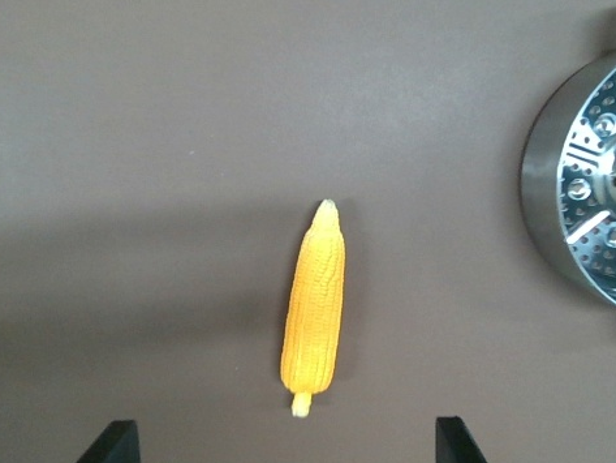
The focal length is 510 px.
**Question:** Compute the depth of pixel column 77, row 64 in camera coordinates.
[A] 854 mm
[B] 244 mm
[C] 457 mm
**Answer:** C

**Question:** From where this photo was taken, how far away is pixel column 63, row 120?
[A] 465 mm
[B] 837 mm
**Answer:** A

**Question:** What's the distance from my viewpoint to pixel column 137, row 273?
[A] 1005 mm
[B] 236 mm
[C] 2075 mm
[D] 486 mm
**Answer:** D

